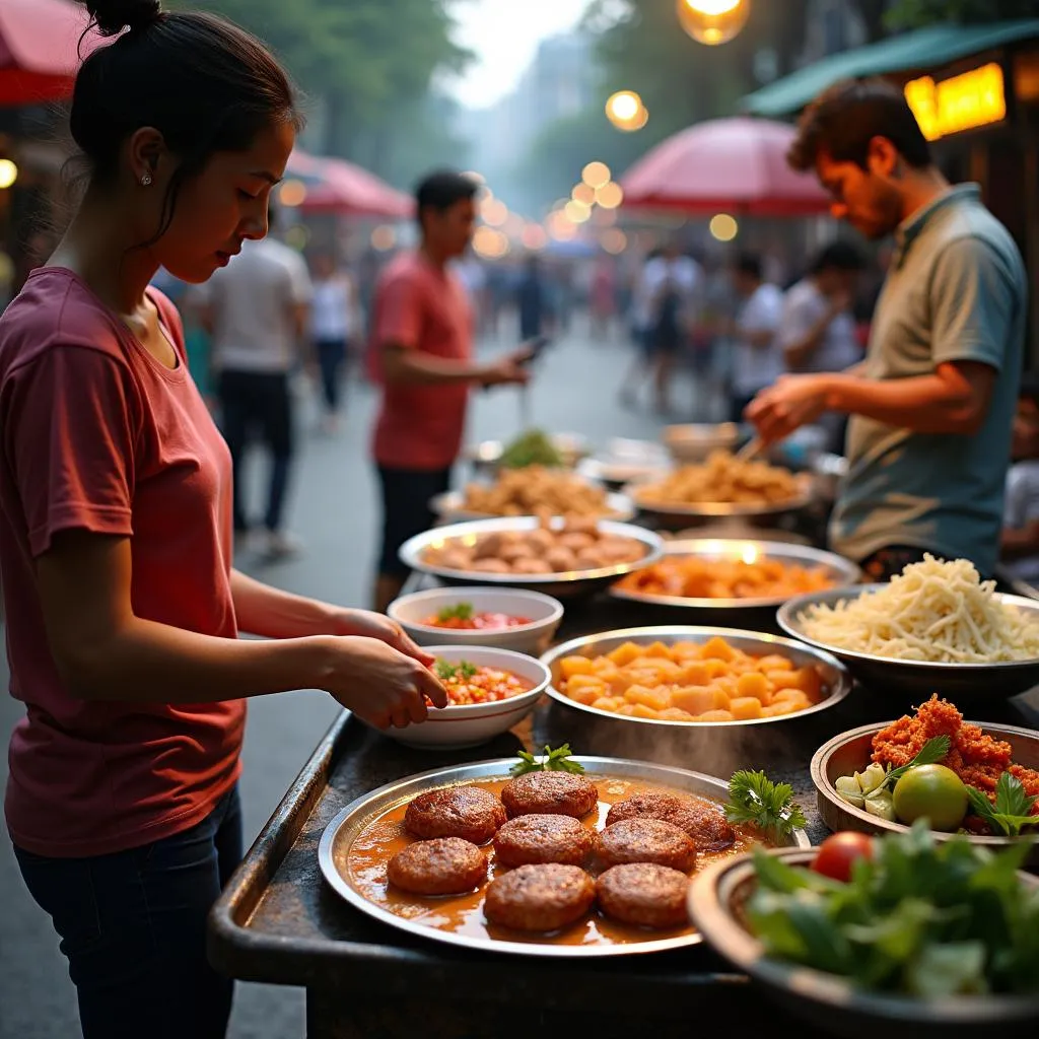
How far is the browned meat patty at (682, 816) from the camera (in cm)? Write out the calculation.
Edges: (611, 806), (735, 838)
Real size ≈ 24.0 cm
Size in the image = √((735 - 611)² + (838 - 806)²) = 128 px
Focal length ≈ 1140 px
Depth = focal length × real size / size in the image = 1140 × 24.0 / 128 = 213.8 cm
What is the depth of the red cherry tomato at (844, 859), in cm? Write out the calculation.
Edges: (856, 832), (832, 879)
Real size ≈ 7.4 cm
Size in the image = √((856 - 832)² + (879 - 832)²) = 53 px
Depth = focal length × real size / size in the image = 1140 × 7.4 / 53 = 159.2 cm
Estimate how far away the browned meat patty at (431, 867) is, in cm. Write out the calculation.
Edges: (386, 870), (488, 864)
Real size ≈ 17.1 cm
Size in the image = √((488 - 386)² + (870 - 864)²) = 102 px
Depth = focal length × real size / size in the image = 1140 × 17.1 / 102 = 191.1 cm
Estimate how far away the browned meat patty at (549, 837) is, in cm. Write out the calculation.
Edges: (493, 841), (593, 839)
Real size ≈ 17.8 cm
Size in the image = √((593 - 493)² + (841 - 839)²) = 100 px
Depth = focal length × real size / size in the image = 1140 × 17.8 / 100 = 202.9 cm
